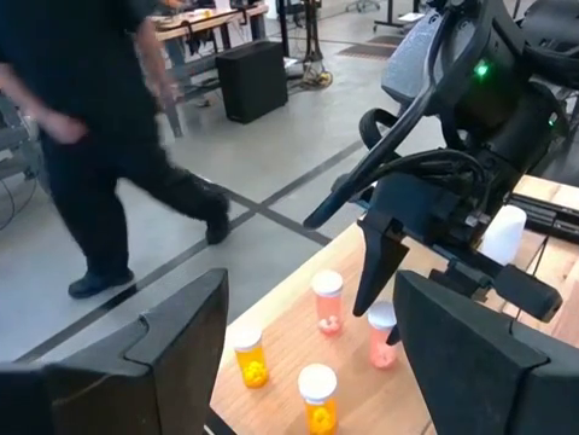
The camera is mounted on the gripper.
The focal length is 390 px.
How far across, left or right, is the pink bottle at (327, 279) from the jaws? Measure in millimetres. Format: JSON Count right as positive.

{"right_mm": 28}

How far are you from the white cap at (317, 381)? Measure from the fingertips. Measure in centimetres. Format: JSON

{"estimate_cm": 18.7}

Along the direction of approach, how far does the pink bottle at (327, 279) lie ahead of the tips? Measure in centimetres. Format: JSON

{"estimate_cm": 21.5}

